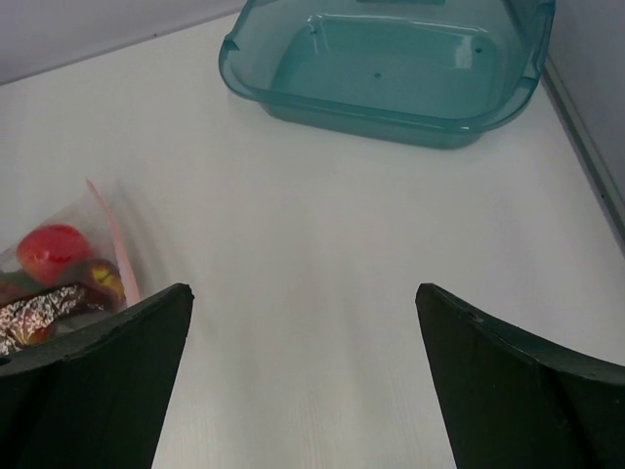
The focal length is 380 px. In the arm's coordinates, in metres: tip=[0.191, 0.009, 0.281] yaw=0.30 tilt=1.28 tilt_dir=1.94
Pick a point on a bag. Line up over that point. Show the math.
Bag: at (59, 264)
Where the gripper would land: (363, 357)
Error right in the picture: about -0.345 m
Error up in the picture: about 0.103 m
Picture right, in the arm's axes = (cos(yaw), sin(yaw)) = (cos(0.30), sin(0.30)) = (0.955, 0.296)
Picture up, in the arm's axes = (-sin(yaw), cos(yaw)) = (-0.296, 0.955)
Move = error right * picture right + error up * picture up = -0.345 * (0.955, 0.296) + 0.103 * (-0.296, 0.955) = (-0.360, -0.004) m
New position = tip + move = (0.191, 0.009) + (-0.360, -0.004) = (-0.169, 0.005) m
Length of the move = sqrt((-0.360)^2 + (-0.004)^2) = 0.360 m
Lined up to begin with (within 0.02 m)? 0.360 >= 0.02, so no
